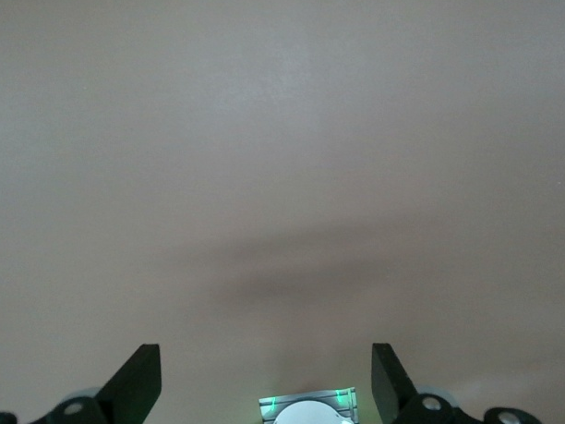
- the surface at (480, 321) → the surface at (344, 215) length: 13.6 inches
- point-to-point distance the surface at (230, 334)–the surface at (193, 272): 5.6 inches
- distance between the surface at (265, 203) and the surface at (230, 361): 12.8 inches
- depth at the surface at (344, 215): 25.4 inches
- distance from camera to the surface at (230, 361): 27.8 inches
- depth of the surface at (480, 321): 26.9 inches
